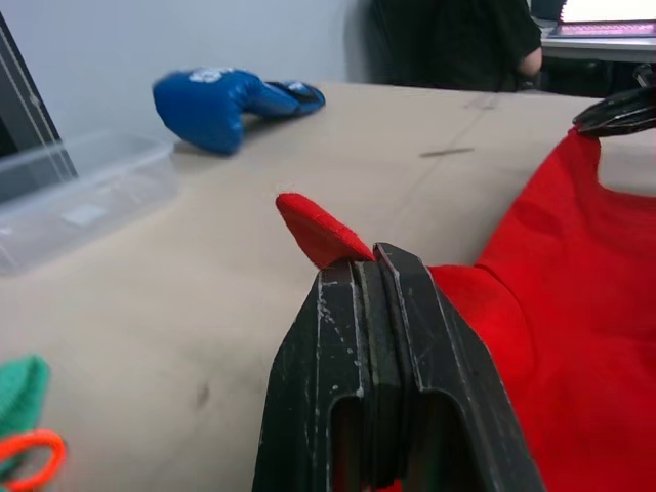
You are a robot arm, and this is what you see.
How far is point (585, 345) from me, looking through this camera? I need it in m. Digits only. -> 0.217
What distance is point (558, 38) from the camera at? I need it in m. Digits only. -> 1.060
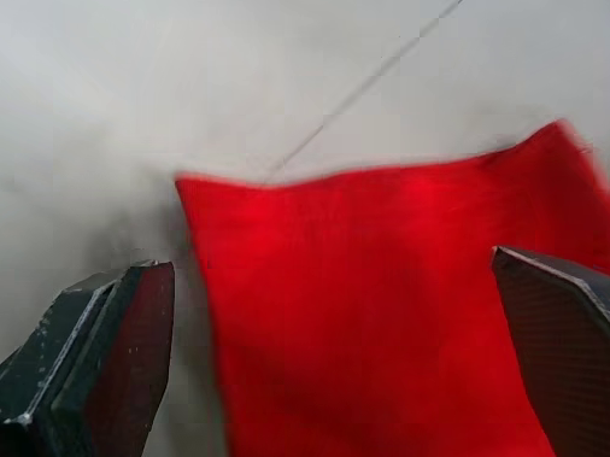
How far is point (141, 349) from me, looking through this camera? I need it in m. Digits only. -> 0.074
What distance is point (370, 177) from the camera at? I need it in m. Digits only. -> 0.137
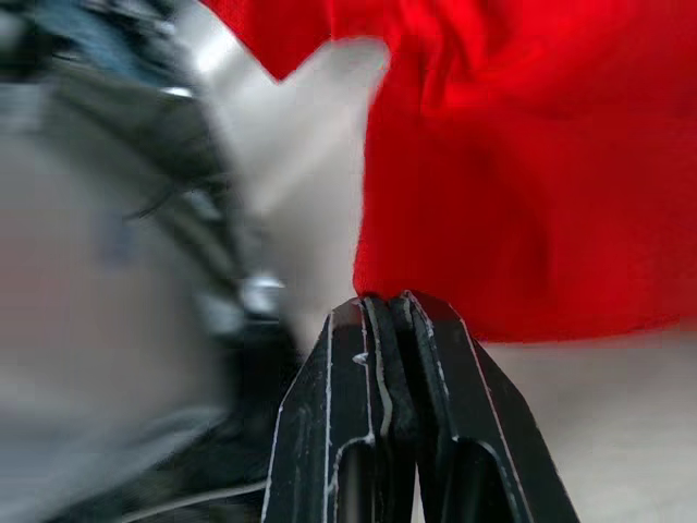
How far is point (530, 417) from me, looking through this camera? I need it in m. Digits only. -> 0.060
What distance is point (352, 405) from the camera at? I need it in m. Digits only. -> 0.058
